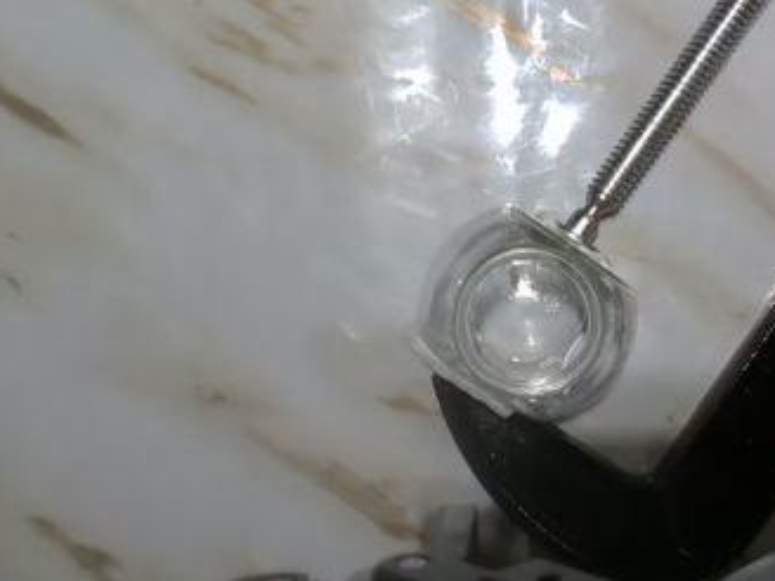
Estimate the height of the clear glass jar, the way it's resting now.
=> It's 0.8 inches tall.
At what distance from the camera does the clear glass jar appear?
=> The clear glass jar sits about 16.7 inches away.
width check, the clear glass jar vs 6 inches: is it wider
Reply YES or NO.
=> NO
